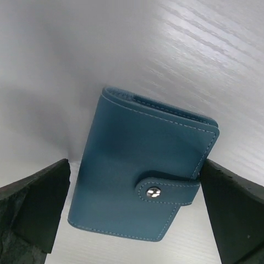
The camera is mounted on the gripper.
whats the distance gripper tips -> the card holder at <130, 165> Distance is 0.9 inches.
